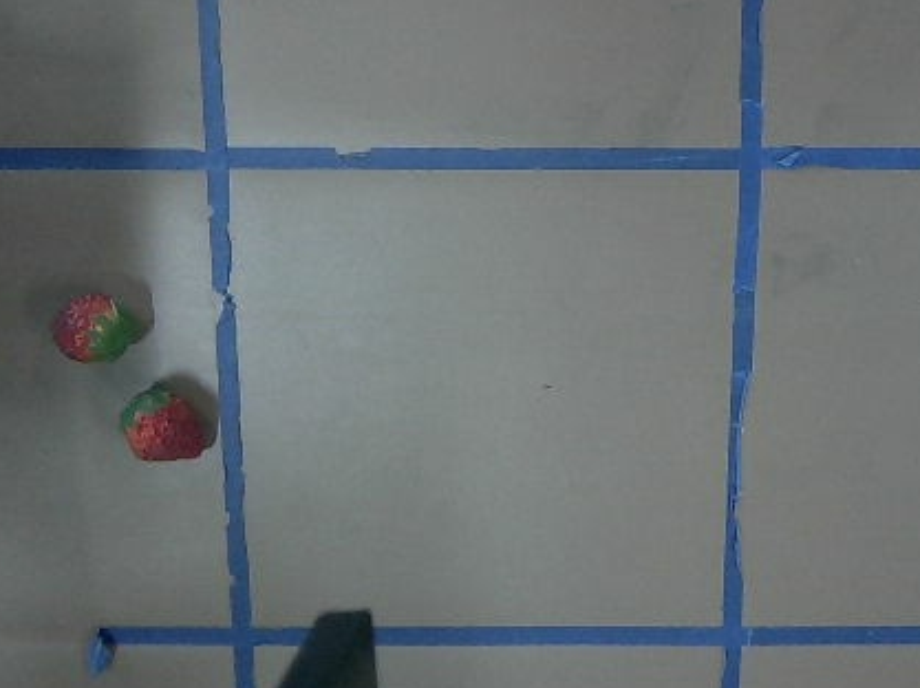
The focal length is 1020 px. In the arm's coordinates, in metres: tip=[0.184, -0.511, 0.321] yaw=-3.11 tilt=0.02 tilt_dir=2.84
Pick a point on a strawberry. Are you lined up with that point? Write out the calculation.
Strawberry: pixel (93, 329)
Going straight down, the gripper lands at: (624, 310)
Offset right in the picture ≈ -0.235 m
Offset up in the picture ≈ 0.001 m
Picture right, in the arm's axes = (cos(yaw), sin(yaw)) = (cos(-3.11), sin(-3.11)) = (-1.000, -0.032)
Picture up, in the arm's axes = (-sin(yaw), cos(yaw)) = (0.032, -1.000)
Move = offset right × picture right + offset up × picture up = -0.235 × (-1.000, -0.032) + 0.001 × (0.032, -1.000) = (0.235, 0.007) m
Goal = tip + move = (0.184, -0.511) + (0.235, 0.007) = (0.419, -0.504) m
Length of the move = √(0.235² + 0.007²) = 0.235 m
Lined up (within 0.02 m)? 0.235 ≥ 0.02, so no
